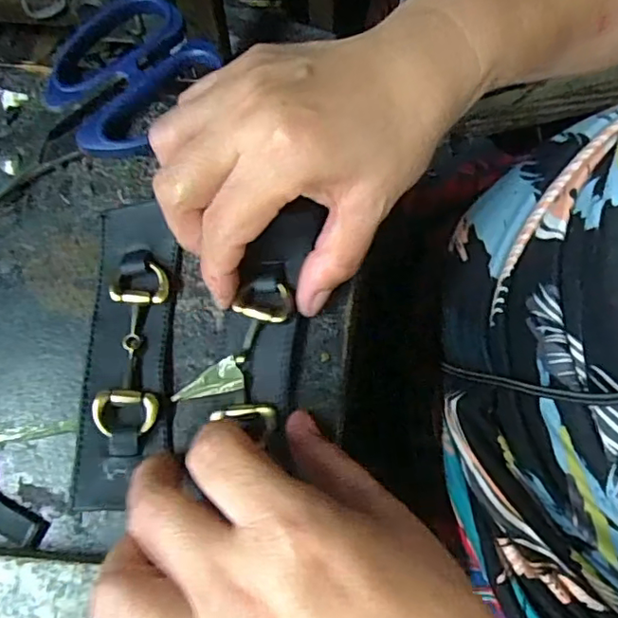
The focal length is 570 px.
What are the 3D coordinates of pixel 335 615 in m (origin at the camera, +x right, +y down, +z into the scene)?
(0.007, 0.086, 0.161)

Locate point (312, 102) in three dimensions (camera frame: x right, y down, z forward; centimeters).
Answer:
(0.1, -7.3, 20.4)

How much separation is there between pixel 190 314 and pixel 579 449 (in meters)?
0.179

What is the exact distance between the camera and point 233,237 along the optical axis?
0.710 ft

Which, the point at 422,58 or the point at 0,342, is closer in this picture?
the point at 422,58

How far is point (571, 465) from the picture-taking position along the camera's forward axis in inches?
9.83

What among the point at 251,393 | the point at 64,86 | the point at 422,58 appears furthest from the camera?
the point at 64,86

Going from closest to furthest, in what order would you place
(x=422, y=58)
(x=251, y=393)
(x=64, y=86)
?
(x=422, y=58) → (x=251, y=393) → (x=64, y=86)

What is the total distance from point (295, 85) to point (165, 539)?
0.531 ft

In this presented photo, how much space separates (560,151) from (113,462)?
277 mm

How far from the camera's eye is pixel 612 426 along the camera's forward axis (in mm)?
212

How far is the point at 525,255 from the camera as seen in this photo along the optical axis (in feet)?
0.962

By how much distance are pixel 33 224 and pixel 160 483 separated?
0.486 ft

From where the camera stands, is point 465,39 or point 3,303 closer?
point 465,39

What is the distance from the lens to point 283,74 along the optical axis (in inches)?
8.48

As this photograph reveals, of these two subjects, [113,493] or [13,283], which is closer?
[113,493]

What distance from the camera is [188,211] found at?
22.3cm

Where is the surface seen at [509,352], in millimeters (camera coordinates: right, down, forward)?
(97, 21, 279)

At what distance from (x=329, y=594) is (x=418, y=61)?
18.7 centimetres

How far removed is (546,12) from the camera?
0.773 feet

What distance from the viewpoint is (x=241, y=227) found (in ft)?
0.704

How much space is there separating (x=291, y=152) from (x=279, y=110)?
1.6 centimetres

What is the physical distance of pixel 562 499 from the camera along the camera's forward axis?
0.255 meters
